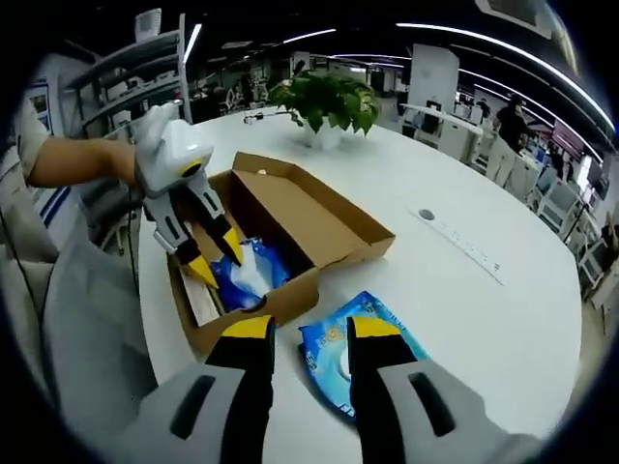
Farther one, the round socket plate at pixel (426,215) or the potted plant at pixel (324,97)?
The potted plant lies farther out.
Give me the range from the camera to the box at pixel (300,227). Report lengths in mm.
It's roughly 273 millimeters from the lens.
Need depth of the surface at (419,120) from the camera. Report lengths in mm.
Approximately 3481 millimeters.
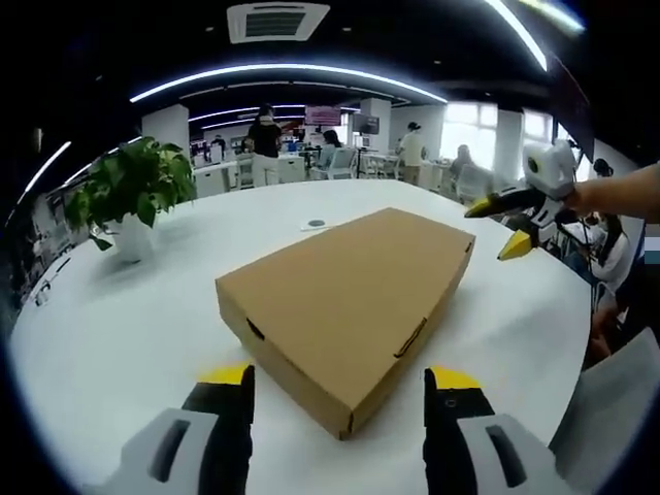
Farther one, the small dark disc at pixel (316,223) or the surface at (380,432)?
The small dark disc at pixel (316,223) lies farther out.
Give me the range from the camera to the closed brown cardboard shoe box at pixel (351,299). Report lengths in mm.
It's roughly 155 millimeters from the lens.
Need depth of the surface at (427,216) from the camera. Report lengths in mm.
Approximately 631 millimeters.
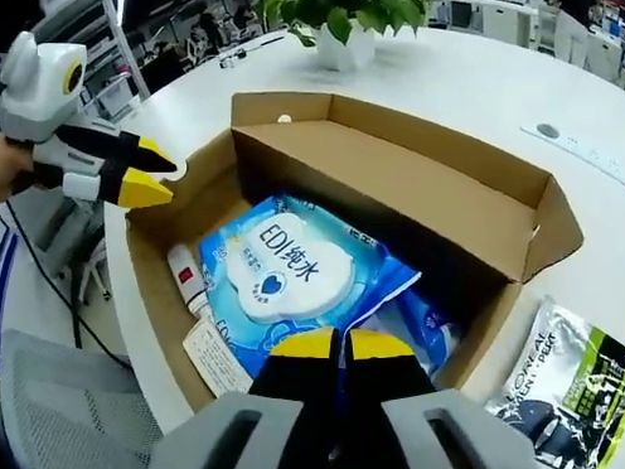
Farther one, the surface at (154,39) or the surface at (538,284)?
The surface at (154,39) lies farther out.
Give me the range from the camera to the wipes pack at pixel (298,274). Report lengths in mm.
It's roughly 159 millimeters from the lens.
Need depth of the surface at (497,397) from the camera. Report lengths in mm.
Approximately 128 millimeters.
